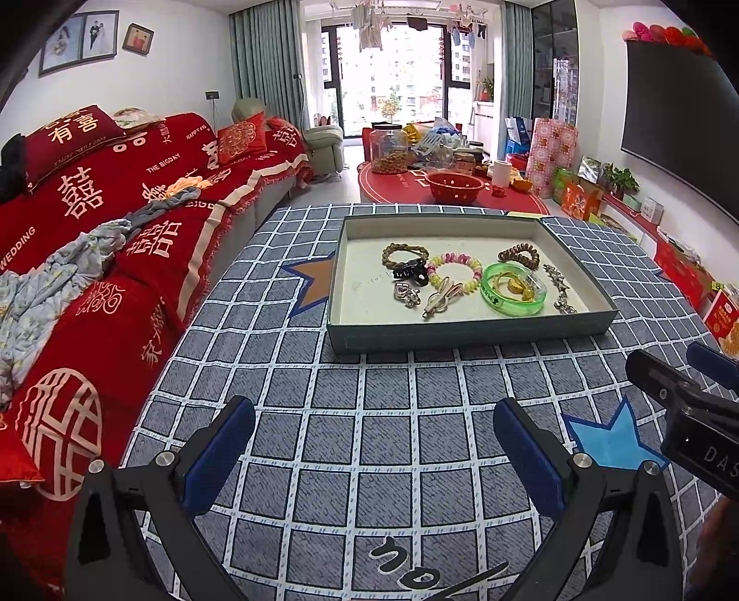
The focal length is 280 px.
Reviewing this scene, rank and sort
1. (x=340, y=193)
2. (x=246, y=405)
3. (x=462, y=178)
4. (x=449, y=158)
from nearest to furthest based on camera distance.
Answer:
1. (x=246, y=405)
2. (x=462, y=178)
3. (x=449, y=158)
4. (x=340, y=193)

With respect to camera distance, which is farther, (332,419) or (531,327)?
(531,327)

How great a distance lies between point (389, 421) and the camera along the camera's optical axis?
19.3cm

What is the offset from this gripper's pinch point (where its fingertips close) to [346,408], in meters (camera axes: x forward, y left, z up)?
(0.071, 0.019, -0.033)

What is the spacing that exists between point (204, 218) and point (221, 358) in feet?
3.010

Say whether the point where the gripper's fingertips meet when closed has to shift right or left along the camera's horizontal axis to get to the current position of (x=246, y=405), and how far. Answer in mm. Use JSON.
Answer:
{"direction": "left", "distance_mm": 48}

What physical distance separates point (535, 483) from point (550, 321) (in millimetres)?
190

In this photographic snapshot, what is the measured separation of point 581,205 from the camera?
5.504 feet

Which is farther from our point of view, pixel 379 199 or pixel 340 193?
pixel 340 193

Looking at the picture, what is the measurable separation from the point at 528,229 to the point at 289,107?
10.753 ft

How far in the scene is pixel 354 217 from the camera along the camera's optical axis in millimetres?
371

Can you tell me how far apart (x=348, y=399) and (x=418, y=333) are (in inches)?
2.94

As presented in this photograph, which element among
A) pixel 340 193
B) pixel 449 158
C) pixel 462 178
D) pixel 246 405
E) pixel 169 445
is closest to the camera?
pixel 246 405

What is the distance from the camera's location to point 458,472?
0.525 ft

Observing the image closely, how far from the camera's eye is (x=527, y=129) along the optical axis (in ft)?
7.304

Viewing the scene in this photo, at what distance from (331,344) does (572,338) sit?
0.235 m

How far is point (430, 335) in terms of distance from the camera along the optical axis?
0.224 metres

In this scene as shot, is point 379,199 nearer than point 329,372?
No

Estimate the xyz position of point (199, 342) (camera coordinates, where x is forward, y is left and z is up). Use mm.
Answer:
(256, 179, -27)

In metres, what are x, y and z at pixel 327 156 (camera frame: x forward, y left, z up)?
(2.166, 0.389, 1.385)

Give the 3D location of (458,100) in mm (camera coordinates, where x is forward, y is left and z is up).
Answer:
(3484, -1384, 3497)

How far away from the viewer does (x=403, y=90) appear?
3.420 meters

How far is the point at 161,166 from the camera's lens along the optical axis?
1144 mm

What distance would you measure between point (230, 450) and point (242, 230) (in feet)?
4.328

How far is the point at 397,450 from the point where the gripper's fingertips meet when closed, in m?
0.073

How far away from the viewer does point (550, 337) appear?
0.234m

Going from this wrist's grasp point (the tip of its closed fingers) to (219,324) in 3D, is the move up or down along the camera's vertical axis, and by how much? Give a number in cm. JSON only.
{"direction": "up", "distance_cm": 2.6}
